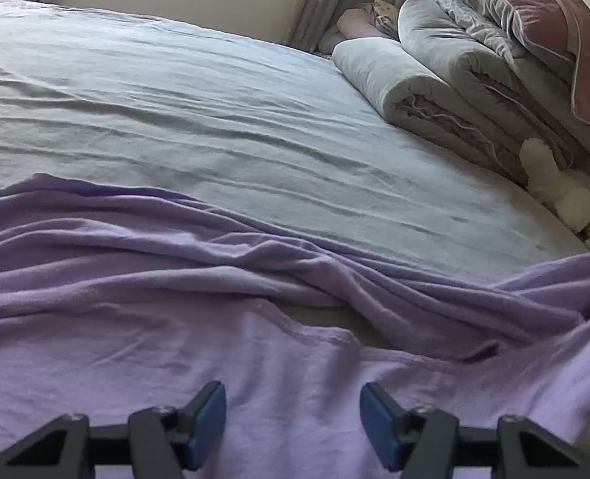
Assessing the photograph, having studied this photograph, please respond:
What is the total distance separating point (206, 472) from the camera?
0.397 ft

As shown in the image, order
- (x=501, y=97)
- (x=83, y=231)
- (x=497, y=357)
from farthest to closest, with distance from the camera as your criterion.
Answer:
(x=501, y=97)
(x=497, y=357)
(x=83, y=231)

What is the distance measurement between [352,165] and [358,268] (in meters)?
0.239

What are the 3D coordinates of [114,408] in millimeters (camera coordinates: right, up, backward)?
(-65, -59, -128)

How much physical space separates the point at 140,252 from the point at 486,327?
19.3 centimetres

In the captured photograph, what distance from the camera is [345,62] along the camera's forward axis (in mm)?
1024

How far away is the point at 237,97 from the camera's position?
0.526 meters

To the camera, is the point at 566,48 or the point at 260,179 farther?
the point at 566,48

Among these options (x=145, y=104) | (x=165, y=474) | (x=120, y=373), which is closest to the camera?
(x=165, y=474)

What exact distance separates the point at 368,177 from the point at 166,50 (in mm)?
505

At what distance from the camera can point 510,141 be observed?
2.417 ft

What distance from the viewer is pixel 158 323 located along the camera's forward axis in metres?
0.166

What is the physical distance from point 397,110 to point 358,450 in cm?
67.9

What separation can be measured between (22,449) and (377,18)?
196.8 cm

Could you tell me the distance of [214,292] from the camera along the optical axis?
19.3cm

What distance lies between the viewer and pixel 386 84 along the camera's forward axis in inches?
28.56

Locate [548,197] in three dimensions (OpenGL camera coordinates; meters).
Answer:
(0.472, 0.094, -0.663)

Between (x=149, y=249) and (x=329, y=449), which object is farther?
(x=149, y=249)

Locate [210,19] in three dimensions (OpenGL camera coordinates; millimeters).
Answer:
(-456, 1234, -2008)

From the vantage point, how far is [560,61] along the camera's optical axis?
55.5cm

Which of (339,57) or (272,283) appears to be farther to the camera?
(339,57)

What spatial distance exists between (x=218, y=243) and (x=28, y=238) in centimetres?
10.3

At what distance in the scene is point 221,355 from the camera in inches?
6.53
